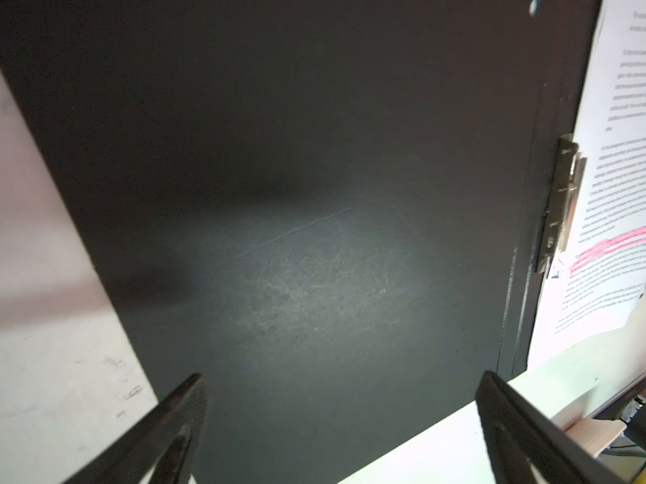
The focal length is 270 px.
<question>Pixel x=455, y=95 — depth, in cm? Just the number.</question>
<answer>13</answer>
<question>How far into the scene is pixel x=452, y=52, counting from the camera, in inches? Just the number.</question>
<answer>5</answer>
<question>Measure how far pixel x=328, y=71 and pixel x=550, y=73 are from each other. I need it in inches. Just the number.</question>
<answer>6</answer>
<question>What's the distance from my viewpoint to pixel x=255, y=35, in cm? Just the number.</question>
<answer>10</answer>
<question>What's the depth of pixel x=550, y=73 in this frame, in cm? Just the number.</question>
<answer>15</answer>
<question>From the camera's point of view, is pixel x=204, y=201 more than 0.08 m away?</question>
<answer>yes</answer>
